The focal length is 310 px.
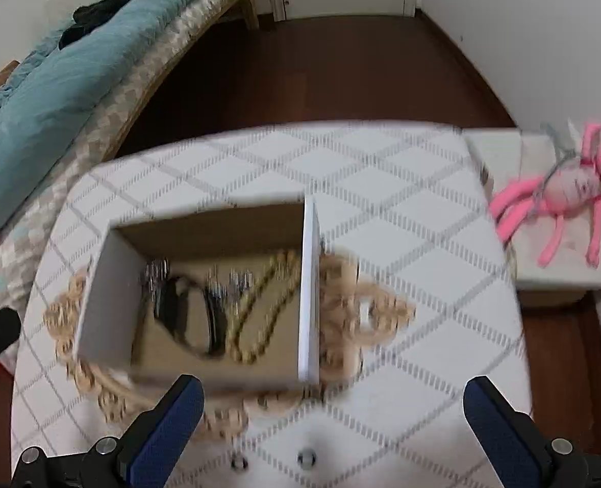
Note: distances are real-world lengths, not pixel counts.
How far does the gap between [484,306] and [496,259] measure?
5.0cm

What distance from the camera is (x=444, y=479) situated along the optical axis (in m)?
0.162

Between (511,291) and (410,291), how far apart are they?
9.5 centimetres

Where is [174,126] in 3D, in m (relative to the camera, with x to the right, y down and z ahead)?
(-0.538, -0.510, 1.198)

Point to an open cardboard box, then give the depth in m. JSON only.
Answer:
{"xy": [101, 294], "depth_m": 0.219}

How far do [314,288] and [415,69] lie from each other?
1421 mm

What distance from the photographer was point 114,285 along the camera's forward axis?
237 millimetres

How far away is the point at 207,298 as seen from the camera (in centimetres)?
24.6

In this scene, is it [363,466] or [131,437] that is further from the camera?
[363,466]

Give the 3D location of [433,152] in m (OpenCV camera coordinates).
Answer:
(0.146, -0.107, 0.321)

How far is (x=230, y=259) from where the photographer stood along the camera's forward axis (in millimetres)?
279

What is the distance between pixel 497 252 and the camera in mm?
249

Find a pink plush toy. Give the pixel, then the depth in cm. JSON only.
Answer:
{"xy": [565, 192], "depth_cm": 49.1}

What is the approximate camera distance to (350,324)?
0.236m

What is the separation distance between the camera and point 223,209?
8.98 inches

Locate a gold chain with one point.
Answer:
(264, 304)

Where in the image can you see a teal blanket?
[29, 95]

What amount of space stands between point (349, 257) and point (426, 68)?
138.0 centimetres

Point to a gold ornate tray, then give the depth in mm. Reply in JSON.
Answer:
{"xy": [376, 314], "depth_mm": 237}

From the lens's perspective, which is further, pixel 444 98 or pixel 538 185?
pixel 444 98

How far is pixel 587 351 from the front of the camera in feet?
1.665
